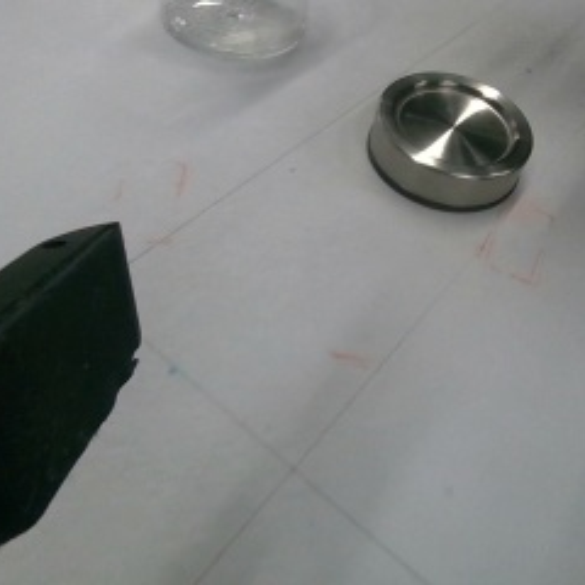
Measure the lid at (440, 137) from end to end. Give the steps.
Real span ≈ 6.7 cm
Endpoints: (377, 115), (524, 168)
Apparent span = √((524 - 377)² + (168 - 115)²) = 156 px
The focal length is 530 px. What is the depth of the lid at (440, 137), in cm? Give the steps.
Distance from the camera = focal length × real span / apparent span = 530 × 6.7 / 156 = 22.8 cm
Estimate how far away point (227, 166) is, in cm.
22.1
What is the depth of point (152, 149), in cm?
22.1
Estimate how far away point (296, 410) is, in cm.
16.6
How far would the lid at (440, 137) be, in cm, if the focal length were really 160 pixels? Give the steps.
Distance from the camera = focal length × real span / apparent span = 160 × 6.7 / 156 = 6.9 cm
